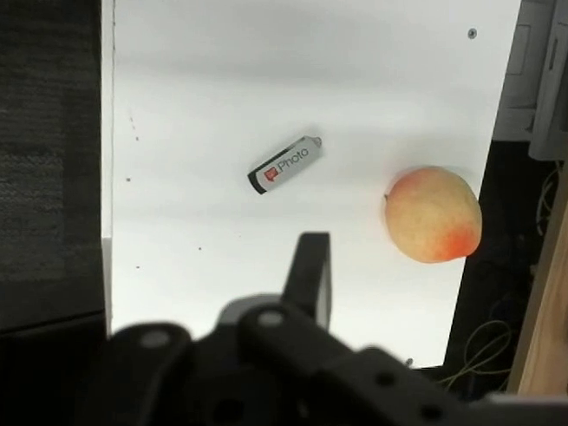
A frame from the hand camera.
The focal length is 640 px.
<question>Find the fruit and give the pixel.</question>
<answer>(434,215)</answer>
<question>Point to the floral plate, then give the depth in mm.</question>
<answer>Not in view</answer>
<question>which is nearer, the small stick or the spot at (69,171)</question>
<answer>small stick</answer>
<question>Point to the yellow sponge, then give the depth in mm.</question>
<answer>No yellow sponge visible</answer>
